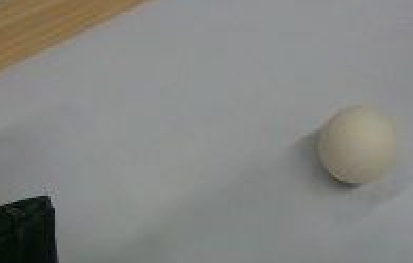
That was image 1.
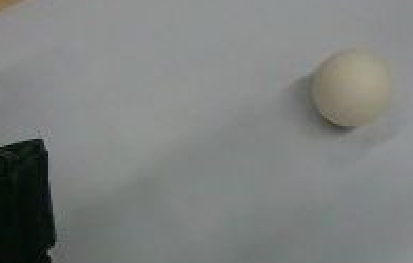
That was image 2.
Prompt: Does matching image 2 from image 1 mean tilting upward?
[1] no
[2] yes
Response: 1

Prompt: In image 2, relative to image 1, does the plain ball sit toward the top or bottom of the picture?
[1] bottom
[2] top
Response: 2

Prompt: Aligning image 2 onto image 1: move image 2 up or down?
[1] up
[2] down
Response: 2

